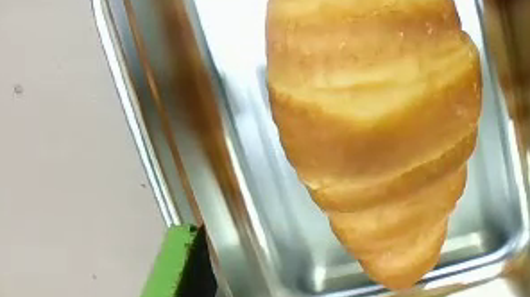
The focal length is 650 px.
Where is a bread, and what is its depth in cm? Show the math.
Position in the image: (369, 97)
Edge pixels: (267, 83), (480, 76)
Apparent size = sqrt((480 - 267)^2 + (83 - 76)^2) = 213 px
Real size ≈ 6.3 cm
Distance from the camera = focal length * real size / apparent size = 650 * 6.3 / 213 = 19.2 cm
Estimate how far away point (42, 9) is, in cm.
21.9
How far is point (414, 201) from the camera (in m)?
0.20
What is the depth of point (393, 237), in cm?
20.3
